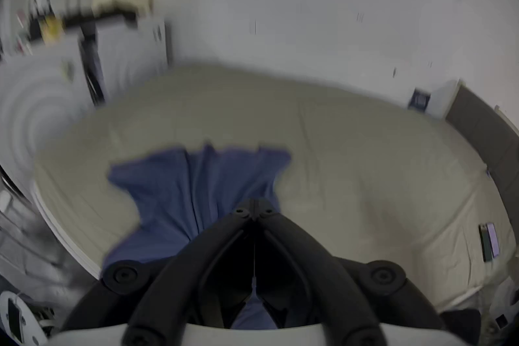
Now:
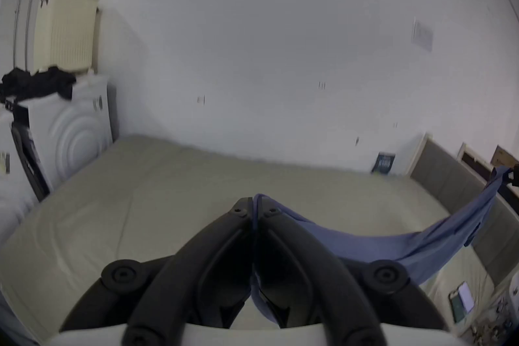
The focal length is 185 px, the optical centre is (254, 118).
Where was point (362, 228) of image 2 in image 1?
[399, 138]
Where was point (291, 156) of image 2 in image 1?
[334, 81]
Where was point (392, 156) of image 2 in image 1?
[428, 96]
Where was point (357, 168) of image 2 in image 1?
[395, 99]
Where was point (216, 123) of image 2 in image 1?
[266, 47]
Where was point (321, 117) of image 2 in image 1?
[360, 45]
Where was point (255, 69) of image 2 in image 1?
out of view
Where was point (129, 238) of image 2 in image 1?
[189, 119]
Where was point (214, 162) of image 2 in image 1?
[265, 77]
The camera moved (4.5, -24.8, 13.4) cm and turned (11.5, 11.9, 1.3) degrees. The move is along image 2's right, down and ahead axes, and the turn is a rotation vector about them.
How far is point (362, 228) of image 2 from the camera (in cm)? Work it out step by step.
In image 1: (399, 138)
Lens distortion: too large to triangulate
Estimated depth ≈ 60.8 cm
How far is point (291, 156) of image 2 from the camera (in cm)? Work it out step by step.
In image 1: (334, 81)
Lens distortion: too large to triangulate
Estimated depth ≈ 110.0 cm
